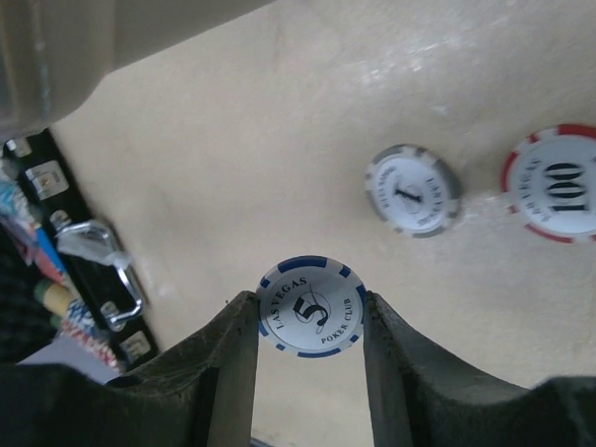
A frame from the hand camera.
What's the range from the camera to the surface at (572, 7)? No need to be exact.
11 cm.
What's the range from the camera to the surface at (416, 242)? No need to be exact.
19 cm.
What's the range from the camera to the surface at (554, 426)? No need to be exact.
3 cm.
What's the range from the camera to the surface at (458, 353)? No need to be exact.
20 cm.
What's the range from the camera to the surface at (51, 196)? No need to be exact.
40 cm.
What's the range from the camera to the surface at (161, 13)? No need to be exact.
11 cm.
